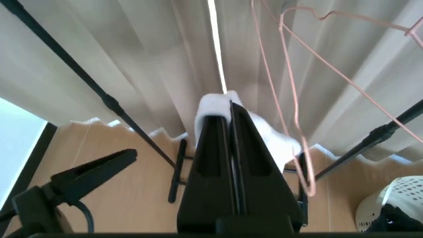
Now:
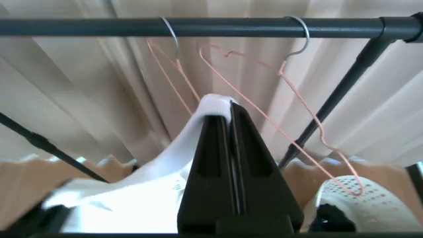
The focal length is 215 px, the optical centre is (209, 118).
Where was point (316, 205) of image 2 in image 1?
[382, 203]
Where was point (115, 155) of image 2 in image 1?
[166, 128]
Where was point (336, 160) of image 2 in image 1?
[405, 158]
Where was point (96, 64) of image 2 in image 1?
[167, 28]
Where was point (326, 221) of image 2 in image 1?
[391, 221]
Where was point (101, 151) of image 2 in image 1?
[153, 122]
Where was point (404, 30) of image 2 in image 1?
out of view
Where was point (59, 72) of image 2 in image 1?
[132, 36]
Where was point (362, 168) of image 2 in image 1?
out of view
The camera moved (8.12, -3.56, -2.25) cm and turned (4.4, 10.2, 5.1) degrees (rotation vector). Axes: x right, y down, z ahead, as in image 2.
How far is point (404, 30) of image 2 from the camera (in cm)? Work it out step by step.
Match in image 1: out of view, so can't triangulate
Depth by eye ≈ 23.8 cm
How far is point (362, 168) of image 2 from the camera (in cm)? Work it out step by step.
Match in image 1: out of view, so can't triangulate
Depth by eye ≈ 134.3 cm
